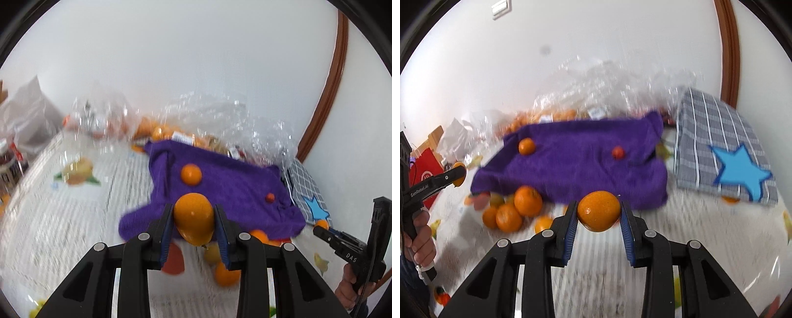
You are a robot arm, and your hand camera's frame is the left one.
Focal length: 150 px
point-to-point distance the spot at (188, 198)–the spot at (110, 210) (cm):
13.4
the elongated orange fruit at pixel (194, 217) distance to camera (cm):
10.2
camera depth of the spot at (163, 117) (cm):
37.9
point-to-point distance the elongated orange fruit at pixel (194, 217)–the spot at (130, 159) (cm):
22.9
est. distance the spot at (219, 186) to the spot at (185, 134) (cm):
16.6
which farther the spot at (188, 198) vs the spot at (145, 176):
spot at (145, 176)
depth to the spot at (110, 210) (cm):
17.9
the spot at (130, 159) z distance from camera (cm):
28.3
